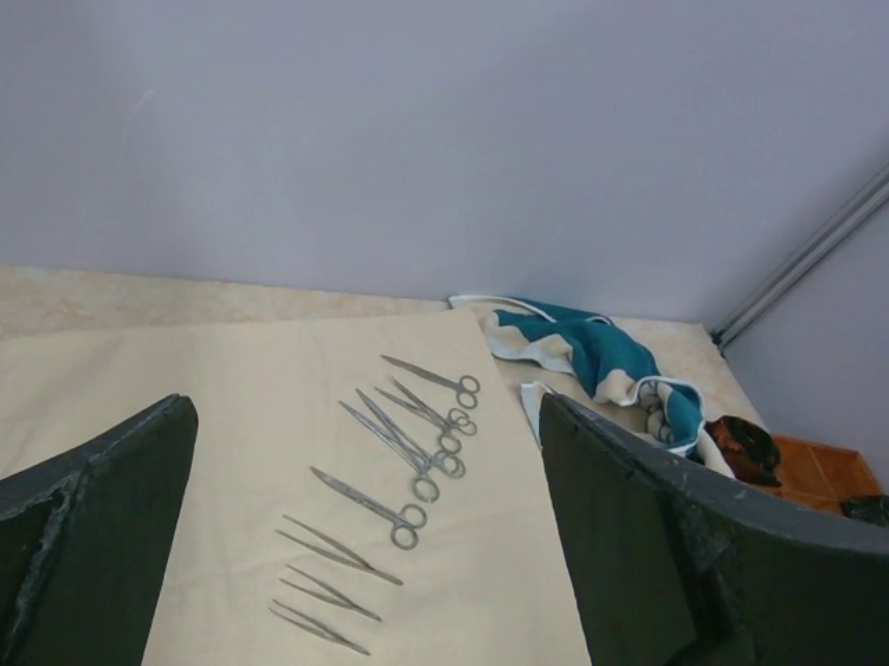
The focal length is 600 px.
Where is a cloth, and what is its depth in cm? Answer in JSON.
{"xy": [557, 336], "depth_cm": 84.6}
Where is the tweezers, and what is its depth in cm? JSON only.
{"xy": [353, 561], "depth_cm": 59.7}
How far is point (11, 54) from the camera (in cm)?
54.2
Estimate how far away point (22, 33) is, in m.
0.529
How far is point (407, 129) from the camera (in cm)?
66.1
